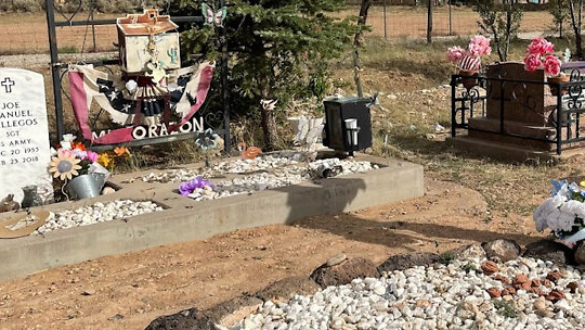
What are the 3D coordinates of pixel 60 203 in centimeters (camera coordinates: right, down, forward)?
(-219, 36, 839)

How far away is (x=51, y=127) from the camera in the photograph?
40.4ft

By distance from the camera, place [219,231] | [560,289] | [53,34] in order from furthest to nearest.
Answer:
[53,34] > [219,231] > [560,289]

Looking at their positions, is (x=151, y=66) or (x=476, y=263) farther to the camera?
(x=151, y=66)

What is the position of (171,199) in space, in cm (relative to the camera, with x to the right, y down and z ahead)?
(-116, 33, 838)

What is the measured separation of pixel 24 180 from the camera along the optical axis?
8.77 m

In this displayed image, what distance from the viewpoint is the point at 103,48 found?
1019 inches

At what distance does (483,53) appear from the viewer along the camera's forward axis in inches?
515

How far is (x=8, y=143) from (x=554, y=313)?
231 inches

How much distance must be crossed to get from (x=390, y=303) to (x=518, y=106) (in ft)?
23.6

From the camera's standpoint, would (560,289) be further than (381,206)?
No

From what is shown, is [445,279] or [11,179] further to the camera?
[11,179]

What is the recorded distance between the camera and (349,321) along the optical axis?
16.7ft

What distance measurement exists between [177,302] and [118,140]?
399 centimetres

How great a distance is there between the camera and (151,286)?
22.2ft

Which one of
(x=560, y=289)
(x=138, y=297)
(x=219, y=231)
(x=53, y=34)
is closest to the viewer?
(x=560, y=289)

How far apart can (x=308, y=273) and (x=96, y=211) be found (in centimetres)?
234

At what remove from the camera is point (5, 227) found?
7581 mm

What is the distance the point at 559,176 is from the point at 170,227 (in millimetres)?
5157

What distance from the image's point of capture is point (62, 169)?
350 inches

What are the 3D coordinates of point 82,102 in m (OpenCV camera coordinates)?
(-2.29, -0.70, 9.66)

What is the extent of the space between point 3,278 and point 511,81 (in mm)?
7402

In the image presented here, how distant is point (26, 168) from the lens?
28.8 ft
